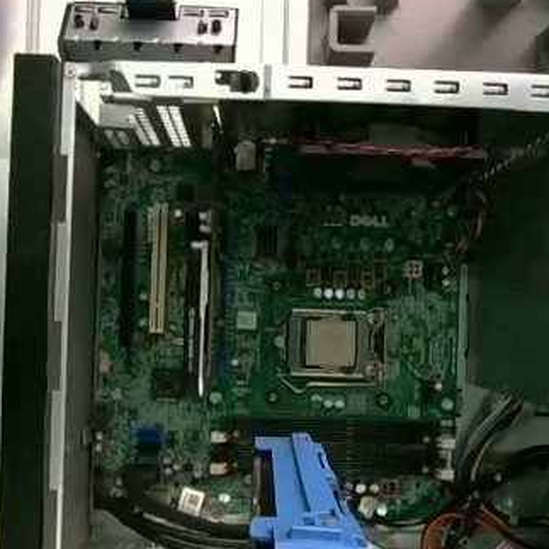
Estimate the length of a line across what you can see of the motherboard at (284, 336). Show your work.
Physical span: about 24.4 cm
Edge pixels: (97, 332), (458, 340)
Span in pixels = sqrt((458 - 97)^2 + (340 - 332)^2) = 361 px
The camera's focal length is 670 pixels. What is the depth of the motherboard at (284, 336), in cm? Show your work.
Depth = focal length * physical span / span in pixels = 670 * 24.4 / 361 = 45.3 cm
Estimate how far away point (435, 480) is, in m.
0.46
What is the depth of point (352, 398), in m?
0.46
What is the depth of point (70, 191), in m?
0.30
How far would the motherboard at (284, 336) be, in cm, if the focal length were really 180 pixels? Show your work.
Depth = focal length * physical span / span in pixels = 180 * 24.4 / 361 = 12.2 cm
